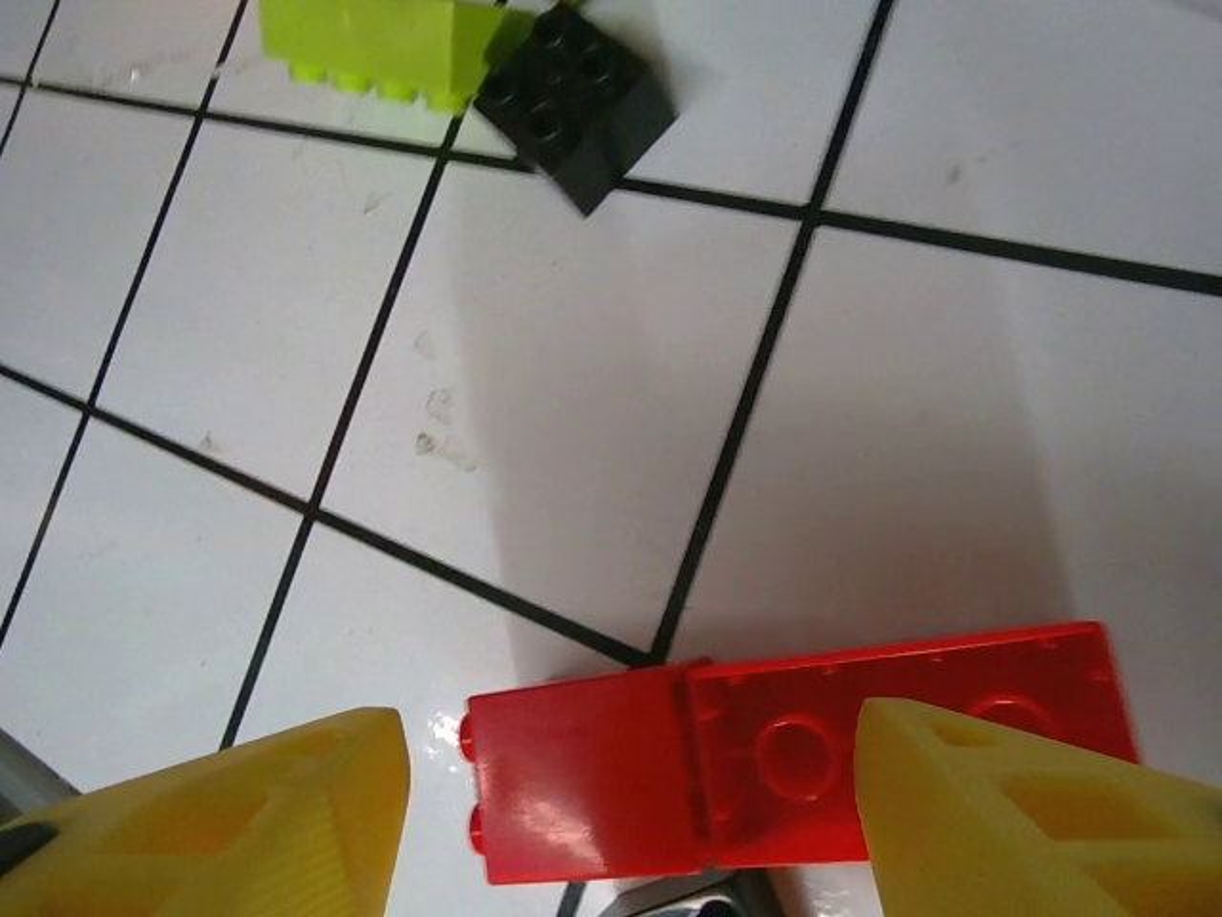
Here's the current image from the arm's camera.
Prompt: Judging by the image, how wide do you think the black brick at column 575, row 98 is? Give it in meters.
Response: 0.04 m.

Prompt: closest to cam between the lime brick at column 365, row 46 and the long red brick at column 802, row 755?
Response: The long red brick.

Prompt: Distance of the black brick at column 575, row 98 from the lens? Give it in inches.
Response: 6 in.

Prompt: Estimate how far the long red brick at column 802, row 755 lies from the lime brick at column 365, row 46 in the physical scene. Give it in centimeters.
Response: 18 cm.

